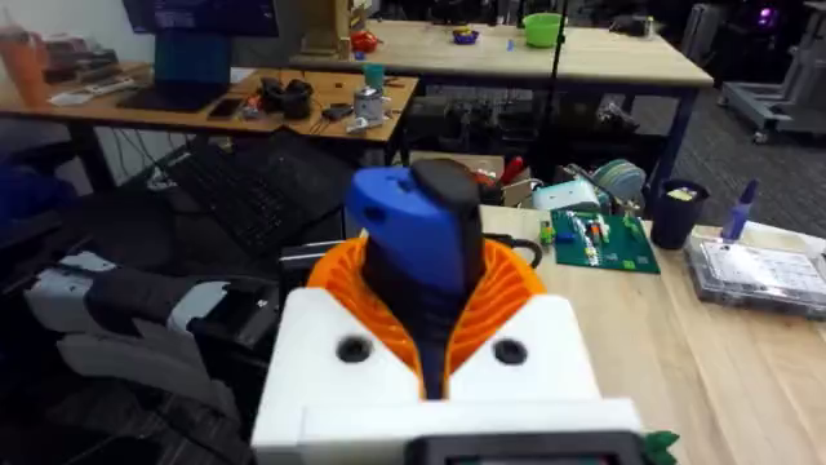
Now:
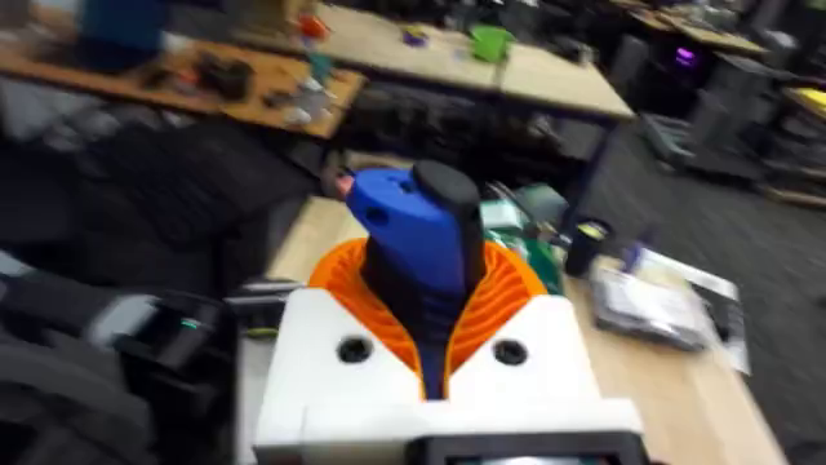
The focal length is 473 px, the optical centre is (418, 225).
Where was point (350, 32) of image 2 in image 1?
[400, 41]
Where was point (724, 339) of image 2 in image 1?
out of view
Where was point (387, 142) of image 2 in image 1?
[450, 143]
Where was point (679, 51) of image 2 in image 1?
[760, 9]
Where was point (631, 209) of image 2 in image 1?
[723, 185]
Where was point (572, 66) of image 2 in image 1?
[636, 41]
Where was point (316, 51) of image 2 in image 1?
[369, 62]
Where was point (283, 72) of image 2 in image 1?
[340, 87]
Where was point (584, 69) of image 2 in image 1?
[650, 42]
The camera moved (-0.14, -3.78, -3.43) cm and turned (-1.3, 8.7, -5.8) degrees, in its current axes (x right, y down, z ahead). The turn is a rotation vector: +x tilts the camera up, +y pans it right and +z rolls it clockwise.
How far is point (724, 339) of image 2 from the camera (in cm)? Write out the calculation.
Match in image 1: out of view, so can't triangulate
Estimated depth: about 119.7 cm
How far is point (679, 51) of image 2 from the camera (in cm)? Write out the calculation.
Match in image 1: (760, 9)
Lens distortion: small
Without the rotation = (760, 9) rotated by (1.3, -8.7, 5.8) degrees = (681, 46)
Parallax in y = 46 - 51 = -5 px, too small to triangulate
Estimated depth: about 448.9 cm
